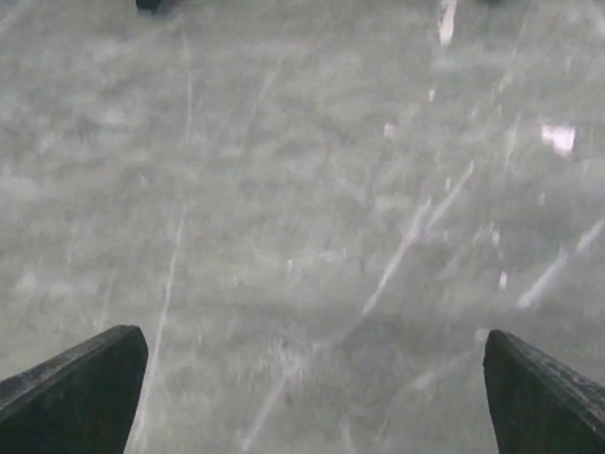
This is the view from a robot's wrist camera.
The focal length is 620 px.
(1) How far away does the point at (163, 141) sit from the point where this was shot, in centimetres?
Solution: 25.8 cm
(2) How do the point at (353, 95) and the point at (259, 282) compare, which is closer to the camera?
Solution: the point at (259, 282)
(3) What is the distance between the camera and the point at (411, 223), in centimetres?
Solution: 21.9 cm
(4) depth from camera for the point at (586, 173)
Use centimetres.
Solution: 21.7 cm
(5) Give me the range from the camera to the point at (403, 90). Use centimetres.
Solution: 24.9 cm
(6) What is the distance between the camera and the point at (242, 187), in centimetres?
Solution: 24.0 cm
